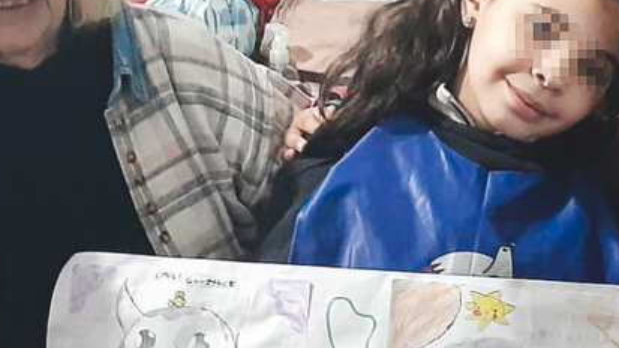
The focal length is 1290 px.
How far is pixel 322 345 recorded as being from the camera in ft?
3.48

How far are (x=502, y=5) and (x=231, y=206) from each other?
1.09 feet

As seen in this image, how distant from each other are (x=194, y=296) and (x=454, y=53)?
325mm

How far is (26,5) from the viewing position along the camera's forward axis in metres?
1.17

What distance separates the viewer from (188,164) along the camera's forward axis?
1235 millimetres

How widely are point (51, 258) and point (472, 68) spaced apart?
42 cm

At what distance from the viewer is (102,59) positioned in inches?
48.9

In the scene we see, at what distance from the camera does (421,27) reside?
121cm

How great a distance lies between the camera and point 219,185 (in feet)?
4.09

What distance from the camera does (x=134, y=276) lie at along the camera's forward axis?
43.4 inches

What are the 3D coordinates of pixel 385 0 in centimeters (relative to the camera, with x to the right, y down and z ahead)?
(8, -18, 136)

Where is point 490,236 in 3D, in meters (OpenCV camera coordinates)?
(0.15, 0.05, 1.09)

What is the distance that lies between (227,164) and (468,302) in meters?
0.33

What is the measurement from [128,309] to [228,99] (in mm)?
272

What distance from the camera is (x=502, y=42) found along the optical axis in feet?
3.56

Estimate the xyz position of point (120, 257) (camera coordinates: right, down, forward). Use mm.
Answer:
(-157, 70, 1113)

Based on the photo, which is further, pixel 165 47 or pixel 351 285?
pixel 165 47

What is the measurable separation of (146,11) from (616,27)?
18.5 inches

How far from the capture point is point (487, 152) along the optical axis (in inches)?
43.8
